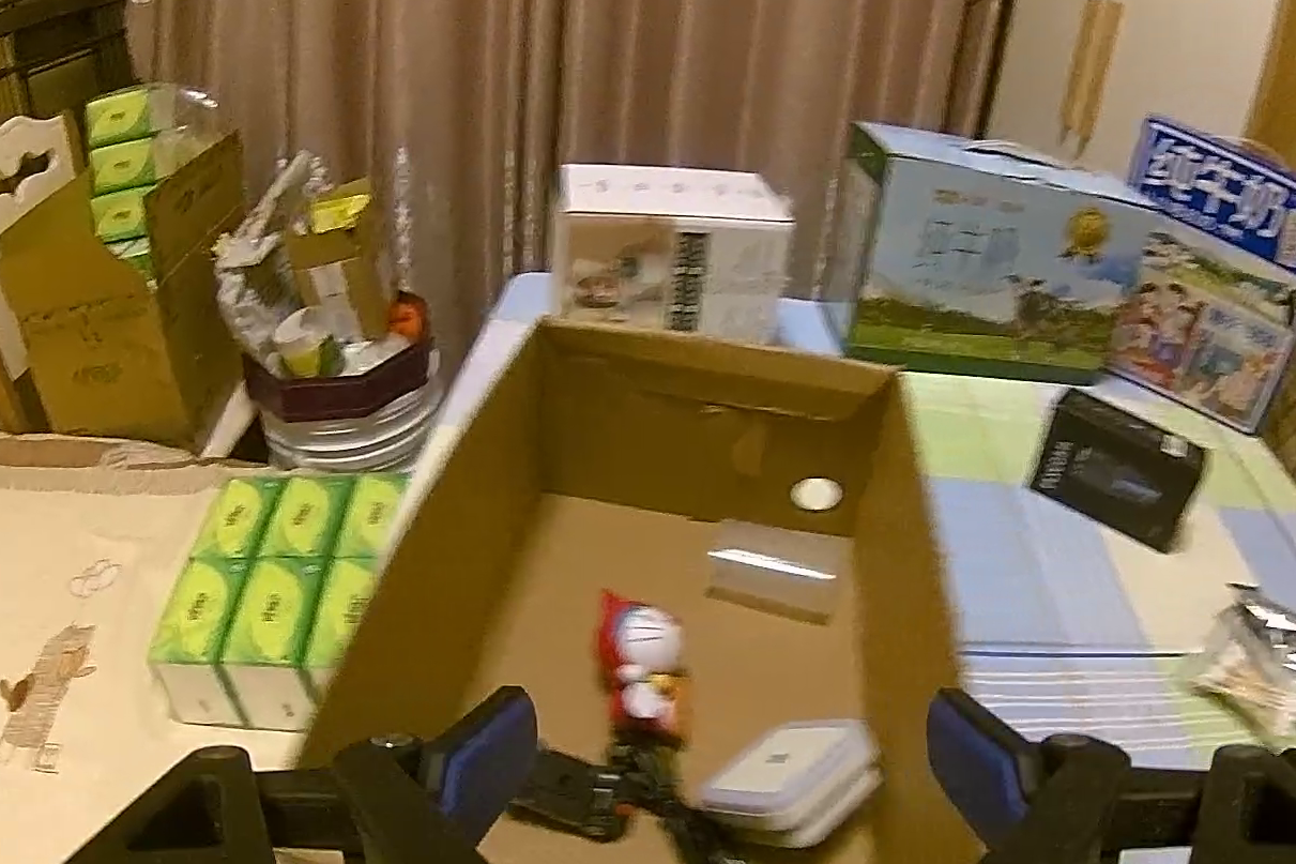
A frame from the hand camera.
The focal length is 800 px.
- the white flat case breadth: 2.8 inches
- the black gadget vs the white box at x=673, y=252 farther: the white box
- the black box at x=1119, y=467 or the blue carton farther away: the blue carton
